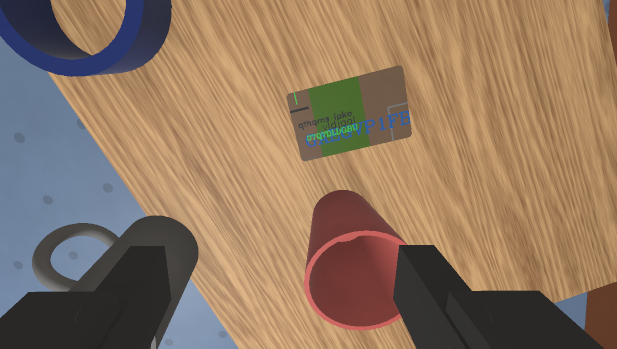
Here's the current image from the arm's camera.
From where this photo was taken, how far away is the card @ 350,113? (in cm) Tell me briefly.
The camera is separated from the card @ 350,113 by 25.8 cm.
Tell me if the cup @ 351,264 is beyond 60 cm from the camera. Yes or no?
No.
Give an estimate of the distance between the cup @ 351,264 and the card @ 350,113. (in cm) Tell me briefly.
The card @ 350,113 lies at a distance from the cup @ 351,264 of about 11.5 cm.
